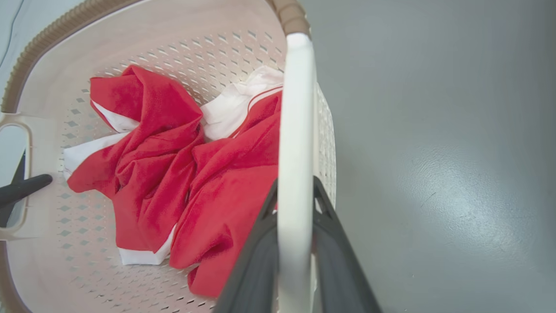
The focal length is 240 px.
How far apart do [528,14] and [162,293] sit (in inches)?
14.75

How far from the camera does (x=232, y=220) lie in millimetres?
142

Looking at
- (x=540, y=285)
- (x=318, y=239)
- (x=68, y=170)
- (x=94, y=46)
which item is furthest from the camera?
(x=68, y=170)

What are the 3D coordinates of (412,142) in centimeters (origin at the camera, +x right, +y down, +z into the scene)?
(10.9, -1.2, 18.9)

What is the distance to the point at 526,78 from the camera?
16.1 cm

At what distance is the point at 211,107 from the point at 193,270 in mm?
165

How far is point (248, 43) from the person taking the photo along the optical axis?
0.576 ft

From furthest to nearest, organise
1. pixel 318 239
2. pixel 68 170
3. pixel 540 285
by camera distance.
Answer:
pixel 68 170 > pixel 540 285 > pixel 318 239

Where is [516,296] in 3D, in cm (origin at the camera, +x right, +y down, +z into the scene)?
(16.5, 9.7, 15.0)

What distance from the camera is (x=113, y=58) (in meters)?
0.214

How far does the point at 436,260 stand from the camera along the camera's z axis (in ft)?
0.569

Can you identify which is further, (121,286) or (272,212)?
(121,286)

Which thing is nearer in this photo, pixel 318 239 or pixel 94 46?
pixel 318 239

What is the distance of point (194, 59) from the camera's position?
0.209m

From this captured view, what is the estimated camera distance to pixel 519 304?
14.8cm

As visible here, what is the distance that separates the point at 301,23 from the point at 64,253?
0.297 metres

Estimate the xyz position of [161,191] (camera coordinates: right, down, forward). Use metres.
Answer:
(-0.107, 0.033, 0.224)

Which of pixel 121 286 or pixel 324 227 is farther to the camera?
pixel 121 286

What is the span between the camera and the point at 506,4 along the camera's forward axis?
172mm

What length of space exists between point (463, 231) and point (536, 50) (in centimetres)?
14.3

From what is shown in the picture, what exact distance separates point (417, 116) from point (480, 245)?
106 millimetres

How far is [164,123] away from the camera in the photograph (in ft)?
0.750

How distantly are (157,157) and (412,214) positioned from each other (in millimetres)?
228
